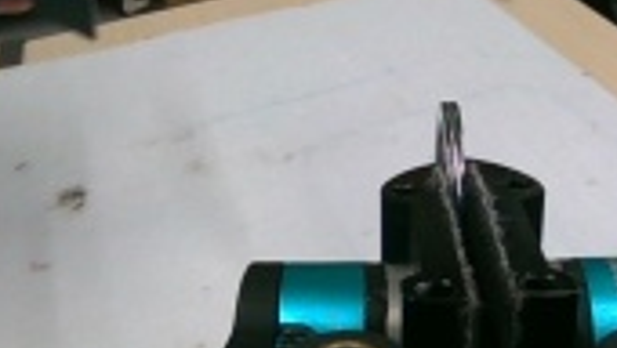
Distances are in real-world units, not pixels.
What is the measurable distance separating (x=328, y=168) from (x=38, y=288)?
0.17m

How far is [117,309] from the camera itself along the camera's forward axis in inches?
15.39

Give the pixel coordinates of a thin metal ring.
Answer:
(448,146)

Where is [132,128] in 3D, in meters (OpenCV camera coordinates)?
(-0.112, -0.029, 0.522)

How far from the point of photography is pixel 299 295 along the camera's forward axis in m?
0.09

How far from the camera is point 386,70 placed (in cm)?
55.2

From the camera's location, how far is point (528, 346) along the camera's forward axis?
0.256 feet

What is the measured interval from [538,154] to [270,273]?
1.294ft

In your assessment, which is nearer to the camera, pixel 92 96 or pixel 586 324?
pixel 586 324

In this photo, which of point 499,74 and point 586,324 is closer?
point 586,324

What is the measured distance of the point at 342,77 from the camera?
548 mm

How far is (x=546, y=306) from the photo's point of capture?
3.03 inches

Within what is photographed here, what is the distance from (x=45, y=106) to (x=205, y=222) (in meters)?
0.18

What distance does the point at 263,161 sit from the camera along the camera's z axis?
18.85 inches

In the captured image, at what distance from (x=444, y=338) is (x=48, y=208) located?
414 mm

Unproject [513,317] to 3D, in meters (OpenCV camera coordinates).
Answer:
(0.021, 0.014, 0.078)

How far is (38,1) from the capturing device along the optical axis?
14.45 inches

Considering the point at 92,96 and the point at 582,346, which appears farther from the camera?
the point at 92,96
